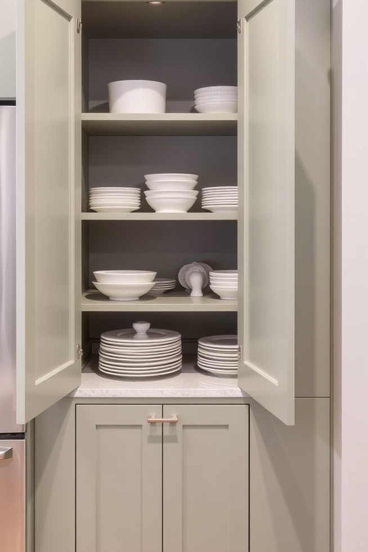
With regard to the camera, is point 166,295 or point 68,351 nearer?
point 68,351

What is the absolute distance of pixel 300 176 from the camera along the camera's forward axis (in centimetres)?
213

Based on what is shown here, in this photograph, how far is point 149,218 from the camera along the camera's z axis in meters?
2.23

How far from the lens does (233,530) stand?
214 centimetres

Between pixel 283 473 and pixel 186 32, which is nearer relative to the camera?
pixel 283 473

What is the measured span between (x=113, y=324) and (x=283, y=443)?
91cm

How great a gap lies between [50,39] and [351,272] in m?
1.20

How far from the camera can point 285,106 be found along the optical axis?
5.73 feet

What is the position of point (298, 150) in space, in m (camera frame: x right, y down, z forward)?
(0.39, -0.43, 2.12)

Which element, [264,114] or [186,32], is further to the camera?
[186,32]

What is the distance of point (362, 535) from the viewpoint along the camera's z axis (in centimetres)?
207

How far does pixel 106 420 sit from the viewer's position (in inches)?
83.7

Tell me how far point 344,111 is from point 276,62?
0.32 m

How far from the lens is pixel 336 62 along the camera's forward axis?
2.07m

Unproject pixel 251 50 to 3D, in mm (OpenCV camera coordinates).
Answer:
(220, -739, 2040)

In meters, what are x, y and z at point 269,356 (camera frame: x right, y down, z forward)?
(0.26, 0.24, 1.91)

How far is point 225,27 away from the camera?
247 cm

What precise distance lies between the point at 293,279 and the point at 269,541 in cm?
98

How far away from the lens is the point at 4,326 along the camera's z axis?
78.9 inches

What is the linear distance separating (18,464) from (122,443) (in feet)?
1.13

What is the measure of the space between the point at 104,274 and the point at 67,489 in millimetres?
751
